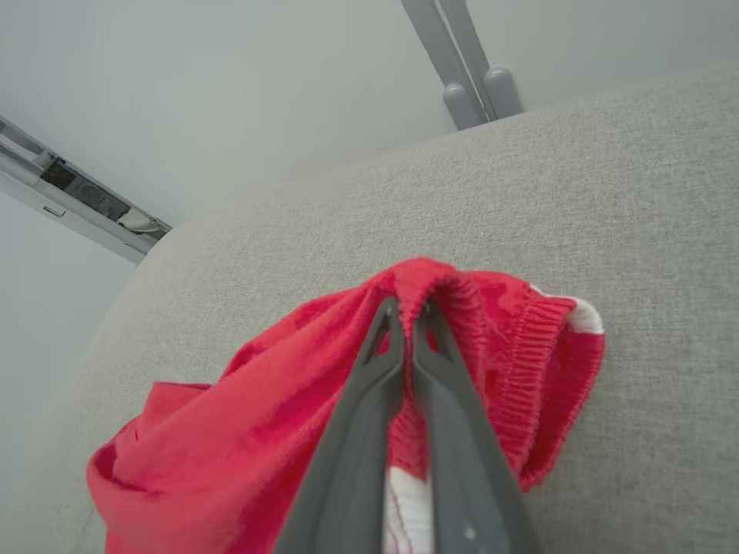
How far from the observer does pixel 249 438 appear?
14.2 cm

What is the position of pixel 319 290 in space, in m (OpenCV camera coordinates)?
(-0.036, 0.010, 0.277)

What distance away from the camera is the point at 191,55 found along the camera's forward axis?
0.66 metres

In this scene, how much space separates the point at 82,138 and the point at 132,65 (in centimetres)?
34.6

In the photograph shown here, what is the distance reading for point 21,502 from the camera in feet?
1.35

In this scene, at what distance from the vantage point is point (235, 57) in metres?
0.64

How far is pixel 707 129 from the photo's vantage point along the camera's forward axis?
0.588 ft

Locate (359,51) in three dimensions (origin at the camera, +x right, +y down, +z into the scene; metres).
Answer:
(-0.016, -0.346, 0.578)

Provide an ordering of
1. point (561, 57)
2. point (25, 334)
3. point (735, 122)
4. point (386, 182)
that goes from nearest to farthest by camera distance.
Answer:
1. point (735, 122)
2. point (386, 182)
3. point (561, 57)
4. point (25, 334)

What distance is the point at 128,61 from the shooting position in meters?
0.70

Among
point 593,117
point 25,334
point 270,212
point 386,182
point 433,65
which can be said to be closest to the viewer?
point 593,117

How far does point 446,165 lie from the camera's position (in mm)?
287

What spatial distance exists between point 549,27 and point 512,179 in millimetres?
385

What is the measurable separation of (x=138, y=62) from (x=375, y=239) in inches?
27.87

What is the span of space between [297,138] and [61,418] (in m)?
0.59

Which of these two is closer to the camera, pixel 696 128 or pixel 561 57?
pixel 696 128

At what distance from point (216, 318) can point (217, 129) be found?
0.61 metres

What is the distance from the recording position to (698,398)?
0.410 ft

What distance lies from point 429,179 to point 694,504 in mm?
235

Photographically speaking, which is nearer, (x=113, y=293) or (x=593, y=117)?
(x=593, y=117)

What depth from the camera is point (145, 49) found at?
67.2 cm

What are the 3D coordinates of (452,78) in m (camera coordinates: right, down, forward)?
(0.128, -0.308, 0.577)

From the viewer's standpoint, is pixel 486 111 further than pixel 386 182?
Yes
